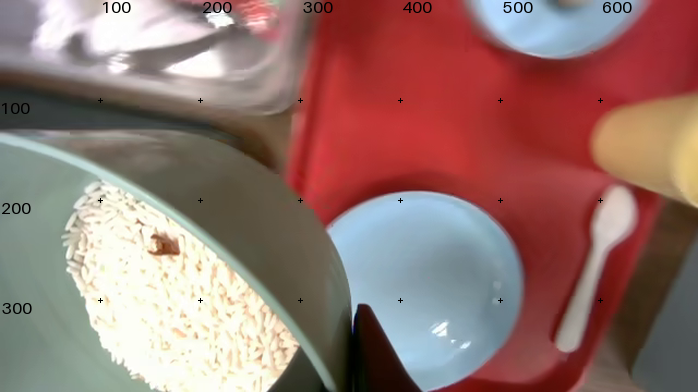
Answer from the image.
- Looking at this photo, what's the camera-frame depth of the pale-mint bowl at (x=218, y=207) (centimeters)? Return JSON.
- {"estimate_cm": 6.9}
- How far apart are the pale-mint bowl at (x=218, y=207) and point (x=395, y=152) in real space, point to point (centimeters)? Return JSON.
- {"estimate_cm": 22.3}
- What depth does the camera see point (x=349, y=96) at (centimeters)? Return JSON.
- {"estimate_cm": 26.8}
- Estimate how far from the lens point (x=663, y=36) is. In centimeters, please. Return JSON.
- {"estimate_cm": 26.9}
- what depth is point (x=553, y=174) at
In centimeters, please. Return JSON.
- {"estimate_cm": 29.0}
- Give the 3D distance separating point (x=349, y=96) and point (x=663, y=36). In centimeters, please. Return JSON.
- {"estimate_cm": 24.5}
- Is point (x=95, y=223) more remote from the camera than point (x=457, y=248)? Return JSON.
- {"estimate": false}
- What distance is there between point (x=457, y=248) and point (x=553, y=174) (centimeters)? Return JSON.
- {"estimate_cm": 10.0}
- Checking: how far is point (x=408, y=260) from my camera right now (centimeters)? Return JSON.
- {"estimate_cm": 29.9}
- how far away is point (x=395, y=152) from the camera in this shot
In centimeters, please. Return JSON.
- {"estimate_cm": 28.0}
